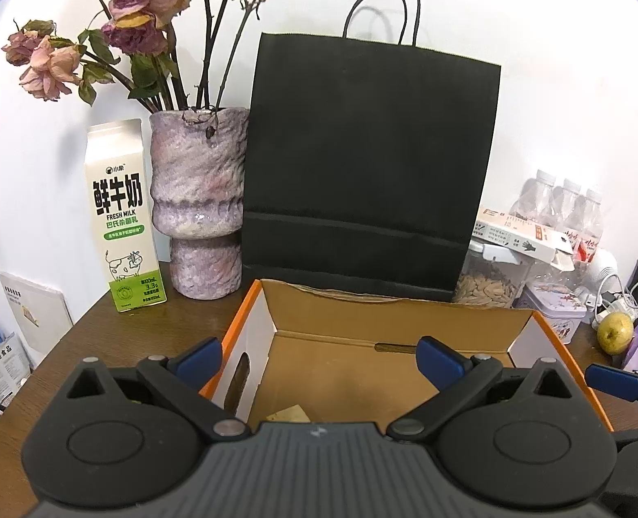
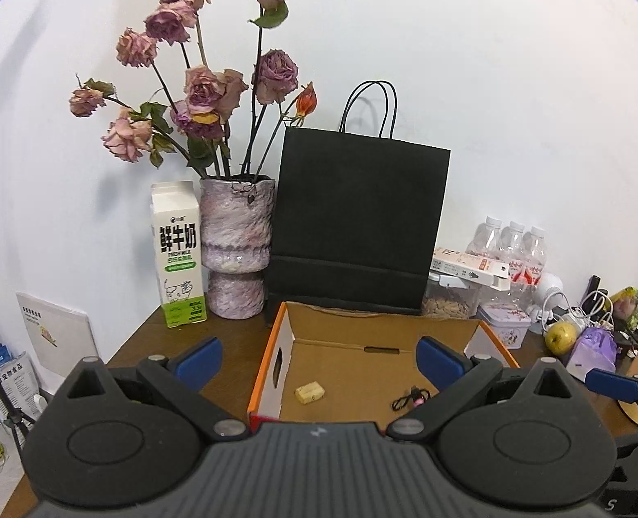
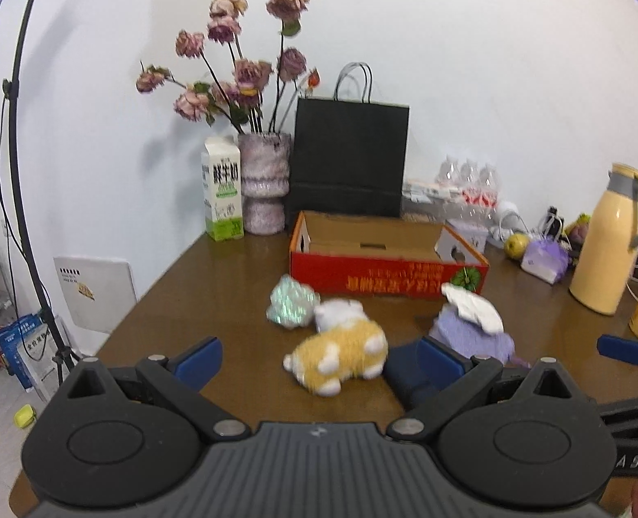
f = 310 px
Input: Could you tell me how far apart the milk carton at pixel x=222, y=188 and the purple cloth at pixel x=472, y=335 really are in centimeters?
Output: 56.0
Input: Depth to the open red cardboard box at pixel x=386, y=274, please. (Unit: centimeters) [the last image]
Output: 46.0
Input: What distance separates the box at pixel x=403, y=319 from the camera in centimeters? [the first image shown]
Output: 31.5
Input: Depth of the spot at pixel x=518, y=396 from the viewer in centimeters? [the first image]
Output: 6.3
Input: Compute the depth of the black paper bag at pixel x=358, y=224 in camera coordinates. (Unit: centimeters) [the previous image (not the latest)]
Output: 45.8
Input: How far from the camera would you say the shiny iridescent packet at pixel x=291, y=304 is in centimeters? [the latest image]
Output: 37.2
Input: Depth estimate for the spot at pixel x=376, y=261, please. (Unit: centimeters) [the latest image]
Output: 45.1
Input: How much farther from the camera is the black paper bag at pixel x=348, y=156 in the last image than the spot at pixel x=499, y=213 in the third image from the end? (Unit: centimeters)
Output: 28.3
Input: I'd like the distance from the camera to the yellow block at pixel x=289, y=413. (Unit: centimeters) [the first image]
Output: 23.2
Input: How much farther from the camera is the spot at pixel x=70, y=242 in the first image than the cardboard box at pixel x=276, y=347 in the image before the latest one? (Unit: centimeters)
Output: 14.3
